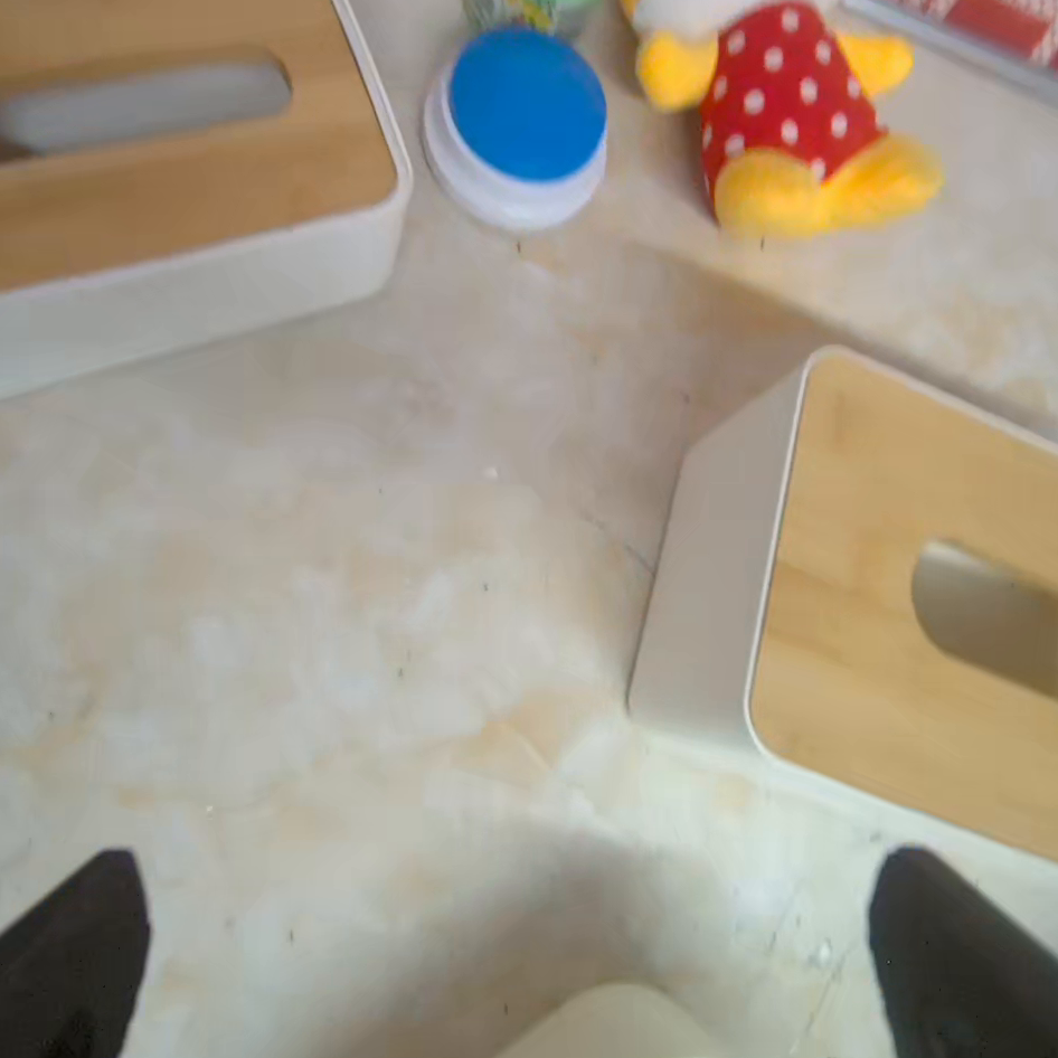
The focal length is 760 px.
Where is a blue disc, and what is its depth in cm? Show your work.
Location: (528, 100)
Endpoints: (450, 105), (605, 105)
Span in the image = 605 - 450 = 155 px
Actual span ≈ 7.1 cm
Distance from the camera = focal length × actual span / span in the image = 760 × 7.1 / 155 = 34.8 cm
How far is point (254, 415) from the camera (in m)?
0.30
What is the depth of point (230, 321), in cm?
29.3
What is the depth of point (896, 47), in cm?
35.6
